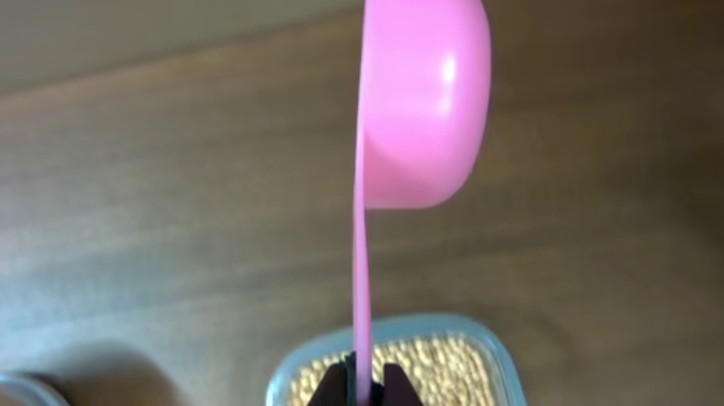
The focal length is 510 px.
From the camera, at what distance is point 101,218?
1.470 ft

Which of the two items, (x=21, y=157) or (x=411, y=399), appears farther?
(x=21, y=157)

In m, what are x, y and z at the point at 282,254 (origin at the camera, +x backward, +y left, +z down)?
(-0.422, 0.066, 0.043)

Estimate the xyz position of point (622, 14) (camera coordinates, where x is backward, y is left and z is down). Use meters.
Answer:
(-0.448, -0.234, -0.169)

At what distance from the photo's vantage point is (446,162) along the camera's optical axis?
11.9 centimetres

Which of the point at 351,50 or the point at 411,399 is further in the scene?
the point at 351,50

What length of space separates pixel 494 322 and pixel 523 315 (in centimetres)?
2.4

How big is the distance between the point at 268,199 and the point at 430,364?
19.2 centimetres

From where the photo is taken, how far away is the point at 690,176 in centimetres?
40.3

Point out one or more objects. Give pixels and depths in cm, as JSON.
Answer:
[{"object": "pink scoop", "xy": [419, 86], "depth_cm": 11.0}]

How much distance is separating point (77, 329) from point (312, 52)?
0.316 metres

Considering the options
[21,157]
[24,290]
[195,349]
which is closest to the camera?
[195,349]

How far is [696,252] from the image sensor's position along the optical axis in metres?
0.387

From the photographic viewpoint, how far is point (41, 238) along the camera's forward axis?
0.449 m

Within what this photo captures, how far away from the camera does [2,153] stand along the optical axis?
0.477m

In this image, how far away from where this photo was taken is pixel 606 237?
0.397 m

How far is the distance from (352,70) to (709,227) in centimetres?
32.2

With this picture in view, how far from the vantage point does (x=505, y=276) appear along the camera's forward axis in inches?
15.65
